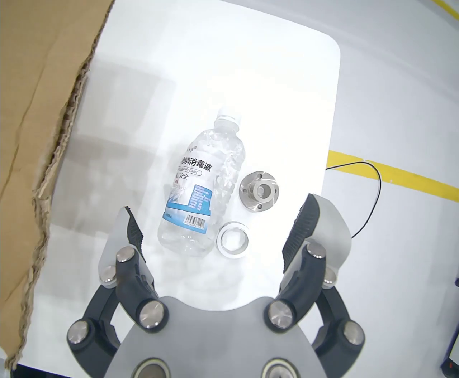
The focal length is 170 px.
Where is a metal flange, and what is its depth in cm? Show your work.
Pixel: (259, 191)
Edge pixels: (257, 171), (260, 211)
Size in pixels = √((260 − 257)² + (211 − 171)²) = 40 px
Physical size ≈ 5.8 cm
Depth = focal length × physical size / size in pixels = 170 × 5.8 / 40 = 24.6 cm
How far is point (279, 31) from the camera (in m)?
0.259
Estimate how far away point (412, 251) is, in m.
0.970
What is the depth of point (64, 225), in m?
0.222
